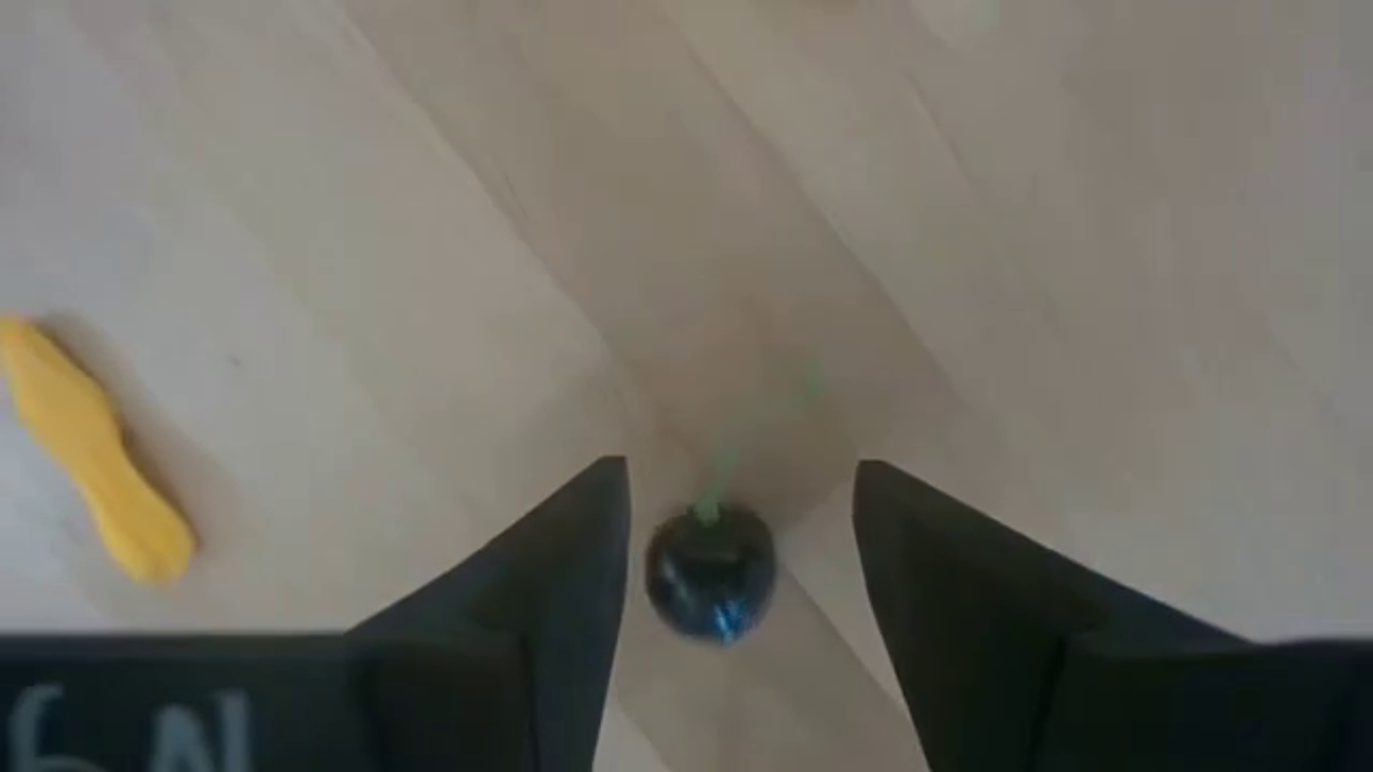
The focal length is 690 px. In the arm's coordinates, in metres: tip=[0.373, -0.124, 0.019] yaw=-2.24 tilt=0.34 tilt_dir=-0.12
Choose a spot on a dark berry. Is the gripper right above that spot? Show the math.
Dark berry: pixel (709, 577)
Where the gripper would land: (763, 466)
Offset right in the image ≈ -0.009 m
Offset up in the image ≈ -0.018 m
Image right, in the arm's axes = (cos(yaw), sin(yaw)) = (cos(-2.24), sin(-2.24)) = (-0.620, -0.784)
Image up, in the arm's axes = (-sin(yaw), cos(yaw)) = (0.784, -0.620)
Move = offset right × image right + offset up × image up = -0.009 × (-0.620, -0.784) + (-0.018) × (0.784, -0.620) = (-0.009, 0.018) m
New position = tip + move = (0.373, -0.124) + (-0.009, 0.018) = (0.364, -0.106) m
Distance to move = √((-0.009)² + 0.018²) = 0.02012 m
Lined up (within 0.02 m)? 0.02012 ≥ 0.02, so no
